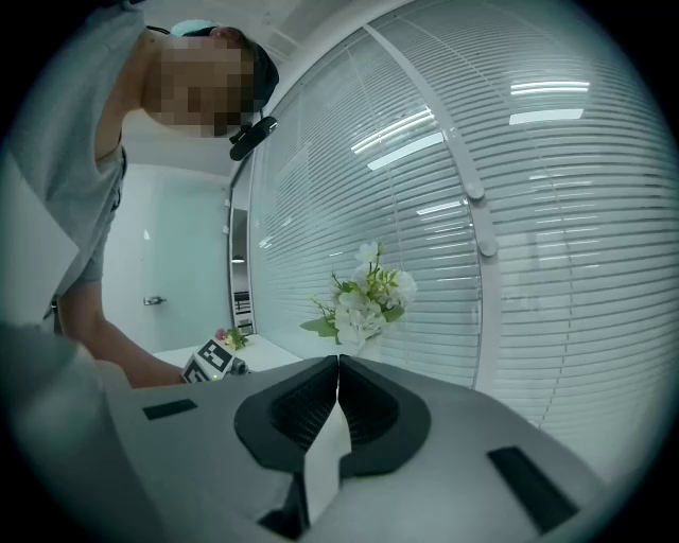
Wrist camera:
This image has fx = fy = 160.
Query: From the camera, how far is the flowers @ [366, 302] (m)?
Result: About 0.180 meters.
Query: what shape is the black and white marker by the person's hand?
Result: roughly square
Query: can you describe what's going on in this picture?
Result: it's a fisheye view of a bright indoor space with glass walls and closed horizontal blinds. a person in a gray shirt and dark cap is on the left with their face blurred out, and a bunch of white flowers with green leaves stands near the middle. a black and gray gripper fills the bottom, holding something thin and white.
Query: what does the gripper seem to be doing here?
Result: holding a thin white item
